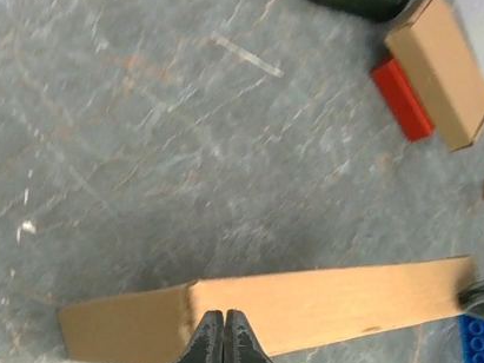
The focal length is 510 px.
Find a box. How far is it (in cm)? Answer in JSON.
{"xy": [311, 309], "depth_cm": 20.6}
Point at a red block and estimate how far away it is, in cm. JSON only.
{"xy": [390, 80], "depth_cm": 47.4}
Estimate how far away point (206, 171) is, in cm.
35.5
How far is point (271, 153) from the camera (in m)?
0.394
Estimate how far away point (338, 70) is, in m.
0.456
